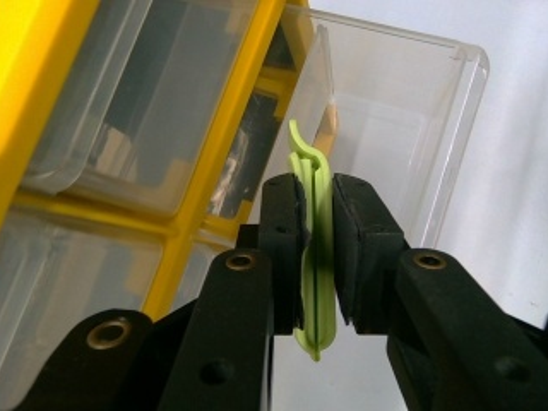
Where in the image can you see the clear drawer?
(405, 129)

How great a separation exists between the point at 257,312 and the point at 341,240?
0.119 feet

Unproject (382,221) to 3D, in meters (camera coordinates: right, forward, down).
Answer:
(0.024, 0.081, 0.004)

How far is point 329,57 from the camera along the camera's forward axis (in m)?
0.204

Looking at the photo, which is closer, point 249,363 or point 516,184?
point 249,363

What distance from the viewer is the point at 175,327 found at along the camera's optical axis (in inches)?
2.76

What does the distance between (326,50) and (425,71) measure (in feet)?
0.173

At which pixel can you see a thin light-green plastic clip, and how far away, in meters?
(314, 249), 0.098 meters

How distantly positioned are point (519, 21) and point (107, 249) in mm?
412

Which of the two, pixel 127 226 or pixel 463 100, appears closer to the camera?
pixel 127 226

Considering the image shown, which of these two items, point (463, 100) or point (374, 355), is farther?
point (374, 355)

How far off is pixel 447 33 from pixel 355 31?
244mm

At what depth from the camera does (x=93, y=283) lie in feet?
0.428

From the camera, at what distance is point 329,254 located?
0.098m

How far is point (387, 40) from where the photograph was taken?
173mm

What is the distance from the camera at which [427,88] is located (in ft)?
0.647

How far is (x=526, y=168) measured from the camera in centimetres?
32.2

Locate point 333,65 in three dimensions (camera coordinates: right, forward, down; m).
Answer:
(0.034, 0.212, -0.080)

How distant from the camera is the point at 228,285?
0.224 feet
